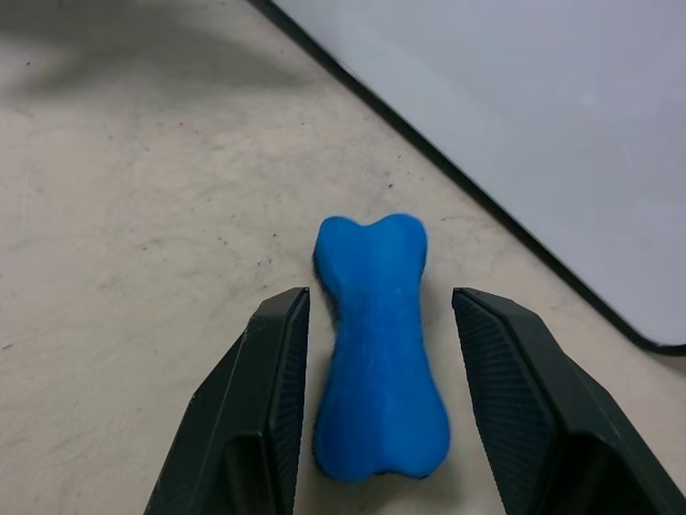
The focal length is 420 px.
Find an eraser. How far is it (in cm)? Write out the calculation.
Position in the image: (378, 342)
Edge pixels: (380, 219), (382, 473)
Size in pixels = sqrt((382 - 380)**2 + (473 - 219)**2) = 254 px
Actual size ~ 7.2 cm
Distance = focal length * actual size / size in pixels = 420 * 7.2 / 254 = 11.9 cm
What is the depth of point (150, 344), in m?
0.114
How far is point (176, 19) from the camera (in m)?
0.197
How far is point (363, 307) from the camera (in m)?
0.117
